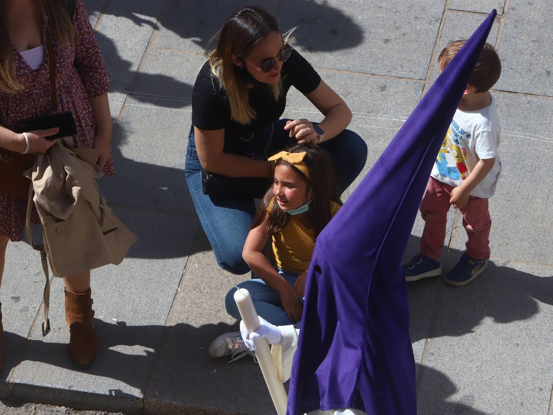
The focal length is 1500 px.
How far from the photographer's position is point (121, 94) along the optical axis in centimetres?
991

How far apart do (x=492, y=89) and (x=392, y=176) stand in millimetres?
5891

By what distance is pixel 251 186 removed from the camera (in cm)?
751

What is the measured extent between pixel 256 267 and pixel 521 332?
140cm

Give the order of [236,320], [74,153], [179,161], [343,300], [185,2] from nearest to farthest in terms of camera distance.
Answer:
1. [343,300]
2. [74,153]
3. [236,320]
4. [179,161]
5. [185,2]

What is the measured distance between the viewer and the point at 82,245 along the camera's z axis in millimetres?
6355

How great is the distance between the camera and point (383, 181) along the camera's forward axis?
3.89 metres

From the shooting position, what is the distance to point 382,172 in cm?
390

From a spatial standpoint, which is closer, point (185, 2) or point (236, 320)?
point (236, 320)

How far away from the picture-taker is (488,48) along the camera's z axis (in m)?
6.46

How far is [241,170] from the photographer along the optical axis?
24.2 ft

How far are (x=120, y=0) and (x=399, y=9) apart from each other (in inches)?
83.0

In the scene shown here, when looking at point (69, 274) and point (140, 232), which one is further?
point (140, 232)

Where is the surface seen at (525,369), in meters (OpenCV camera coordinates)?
(1.15, 0.75, 6.96)

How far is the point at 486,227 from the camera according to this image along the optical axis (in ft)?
24.2

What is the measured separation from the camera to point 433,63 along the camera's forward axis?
32.8 feet

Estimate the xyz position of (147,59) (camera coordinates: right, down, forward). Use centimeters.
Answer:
(-89, -103, 1041)

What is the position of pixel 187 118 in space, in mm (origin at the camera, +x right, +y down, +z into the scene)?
(-573, -569, 9625)

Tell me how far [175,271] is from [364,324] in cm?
387

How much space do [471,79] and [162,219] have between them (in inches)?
108

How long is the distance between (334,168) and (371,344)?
2741mm

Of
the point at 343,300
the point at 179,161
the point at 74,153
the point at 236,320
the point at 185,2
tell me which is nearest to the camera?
the point at 343,300
